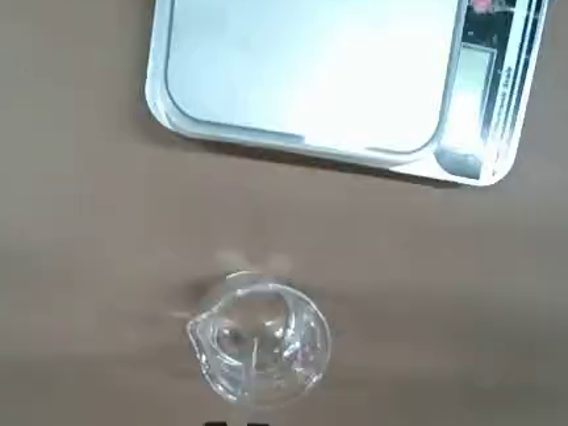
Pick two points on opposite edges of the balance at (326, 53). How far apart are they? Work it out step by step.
True size ≈ 20.3 cm
Endpoints: (152, 33), (533, 77)
Size in pixels = √((533 - 152)² + (77 - 33)²) = 384 px
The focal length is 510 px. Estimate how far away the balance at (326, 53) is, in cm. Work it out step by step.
Depth = focal length · true size / size in pixels = 510 · 20.3 / 384 = 27.0 cm
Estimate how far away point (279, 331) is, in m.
0.297
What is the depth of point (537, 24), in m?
0.273
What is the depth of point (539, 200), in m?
0.311
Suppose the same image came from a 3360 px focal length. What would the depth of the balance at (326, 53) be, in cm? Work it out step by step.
Depth = focal length · true size / size in pixels = 3360 · 20.3 / 384 = 177.6 cm
